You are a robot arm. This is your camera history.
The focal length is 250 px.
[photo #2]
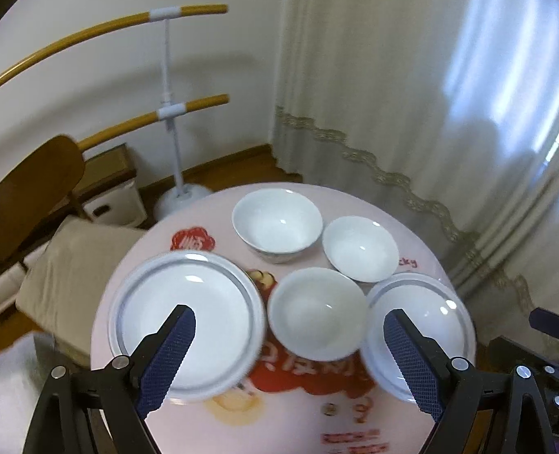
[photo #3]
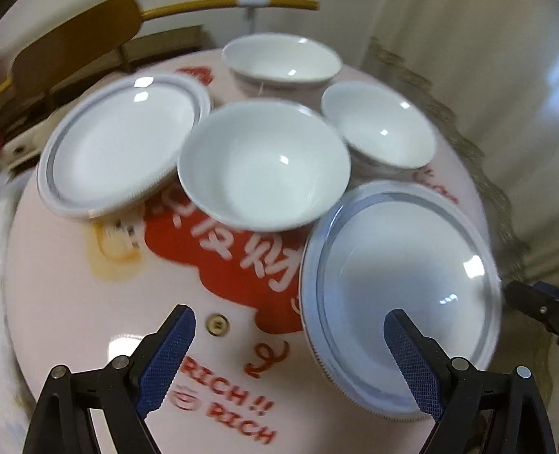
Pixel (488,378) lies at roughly 5.1 centimeters from the camera.
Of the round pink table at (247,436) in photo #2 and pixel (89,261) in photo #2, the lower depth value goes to the round pink table at (247,436) in photo #2.
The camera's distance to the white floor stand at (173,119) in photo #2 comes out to 100.8 centimeters.
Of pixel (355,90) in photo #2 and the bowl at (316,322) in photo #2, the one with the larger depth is pixel (355,90) in photo #2.
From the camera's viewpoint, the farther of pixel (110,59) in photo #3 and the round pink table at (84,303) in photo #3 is pixel (110,59) in photo #3.
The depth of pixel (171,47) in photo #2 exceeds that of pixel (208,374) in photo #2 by 73.2 centimeters.
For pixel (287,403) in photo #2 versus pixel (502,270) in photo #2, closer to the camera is pixel (287,403) in photo #2.
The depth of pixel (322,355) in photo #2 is 29.7 centimeters.
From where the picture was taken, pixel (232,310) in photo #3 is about 20.3 centimeters away.
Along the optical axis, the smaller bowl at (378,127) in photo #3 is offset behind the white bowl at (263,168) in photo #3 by 4.6 centimeters.
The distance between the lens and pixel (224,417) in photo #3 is 16.5 centimeters.
